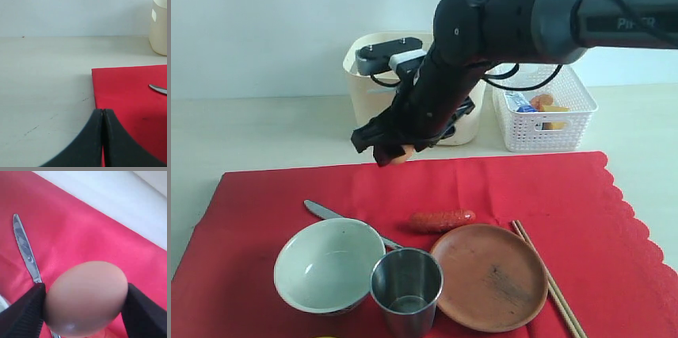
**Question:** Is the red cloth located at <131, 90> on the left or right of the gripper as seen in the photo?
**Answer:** right

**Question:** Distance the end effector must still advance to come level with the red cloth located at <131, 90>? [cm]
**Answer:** 24.0 centimetres

